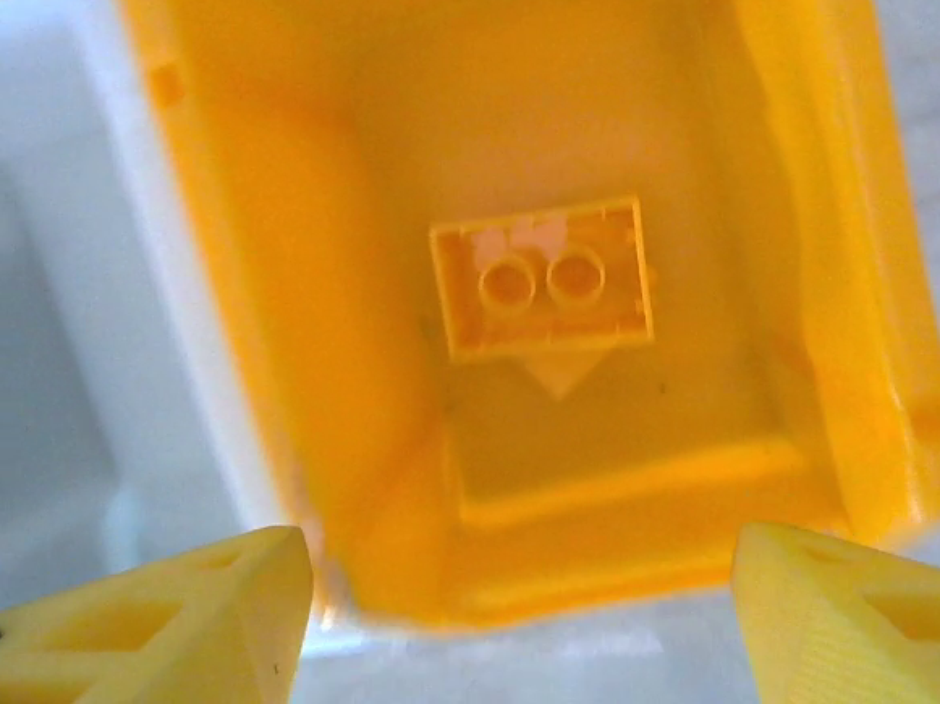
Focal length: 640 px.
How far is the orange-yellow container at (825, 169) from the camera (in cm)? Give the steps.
Real span ≈ 11.9 cm
Edges: (217, 295), (902, 154)
Span in the image = √((902 - 217)² + (295 - 154)²) = 699 px
Depth = focal length × real span / span in the image = 640 × 11.9 / 699 = 10.9 cm
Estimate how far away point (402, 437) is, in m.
0.164
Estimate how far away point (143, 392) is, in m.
0.214
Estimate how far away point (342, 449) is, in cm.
13.3
